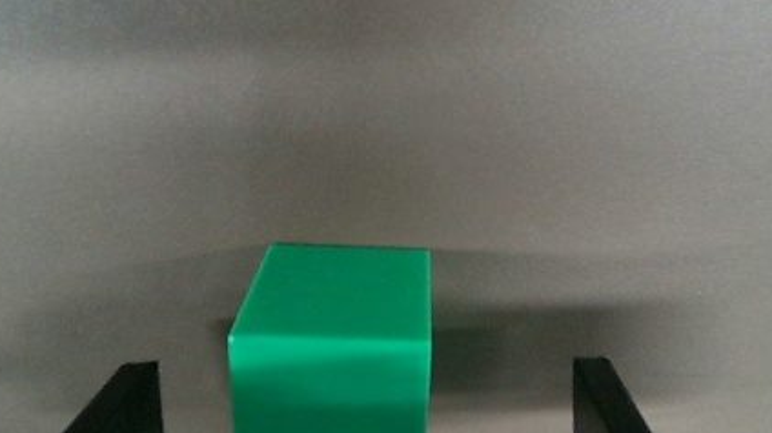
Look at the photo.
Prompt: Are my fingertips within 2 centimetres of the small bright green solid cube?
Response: No

